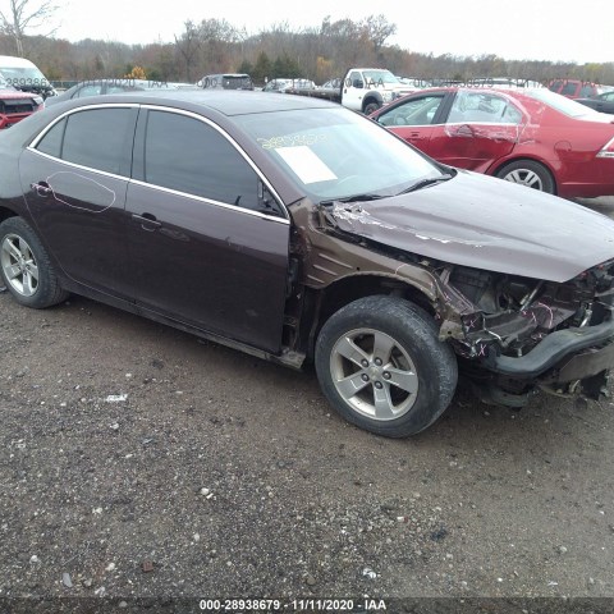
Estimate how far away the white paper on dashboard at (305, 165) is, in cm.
334.2
